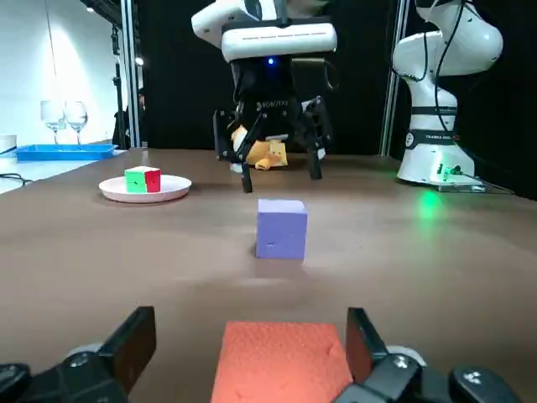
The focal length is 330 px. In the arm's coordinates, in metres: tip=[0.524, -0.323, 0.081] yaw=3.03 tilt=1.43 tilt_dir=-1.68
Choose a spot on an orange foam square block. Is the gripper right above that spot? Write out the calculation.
Orange foam square block: pixel (281, 363)
Spot straight below the gripper: (252, 346)
Gap right in the image: about 0.013 m
Gap up in the image: about -0.012 m
Image right, in the arm's axes = (cos(yaw), sin(yaw)) = (cos(3.03), sin(3.03)) = (-0.994, 0.111)
Image up, in the arm's axes = (-sin(yaw), cos(yaw)) = (-0.111, -0.994)
Move = gap right * image right + gap up * image up = 0.013 * (-0.994, 0.111) + (-0.012) * (-0.111, -0.994) = (-0.012, 0.013) m
Goal = tip + move = (0.524, -0.323) + (-0.012, 0.013) = (0.512, -0.310) m
Length of the move = sqrt((-0.012)^2 + 0.013^2) = 0.018 m
Lined up (within 0.02 m)? 0.018 < 0.02, so yes
